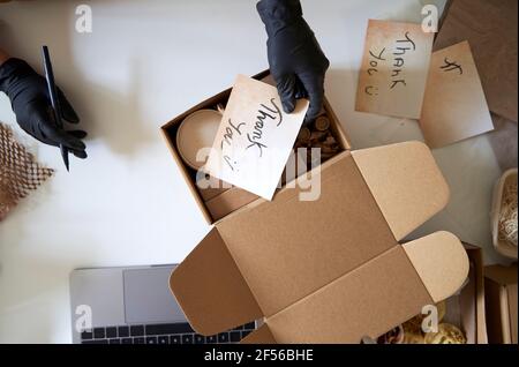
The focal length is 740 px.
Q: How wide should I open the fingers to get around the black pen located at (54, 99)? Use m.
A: 0.009
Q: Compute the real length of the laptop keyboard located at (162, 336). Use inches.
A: 9.9
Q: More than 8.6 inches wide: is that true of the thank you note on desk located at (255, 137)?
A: nope
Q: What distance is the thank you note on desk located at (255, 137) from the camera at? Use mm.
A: 984
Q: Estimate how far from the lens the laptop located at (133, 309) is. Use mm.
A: 1077
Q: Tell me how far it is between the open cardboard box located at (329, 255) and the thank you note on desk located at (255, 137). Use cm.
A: 18.8
